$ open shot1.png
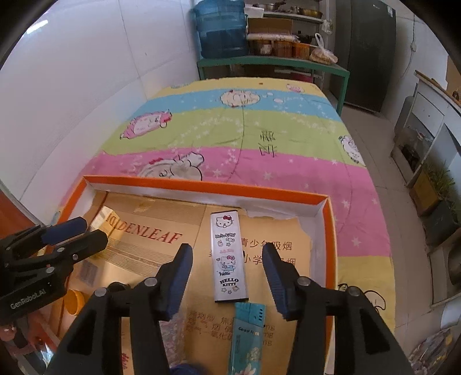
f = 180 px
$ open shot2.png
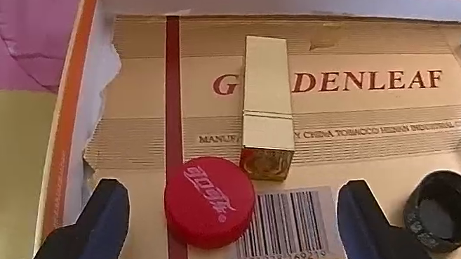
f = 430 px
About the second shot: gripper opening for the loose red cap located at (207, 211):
0.029 m
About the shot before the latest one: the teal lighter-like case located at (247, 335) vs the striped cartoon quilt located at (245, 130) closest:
The teal lighter-like case
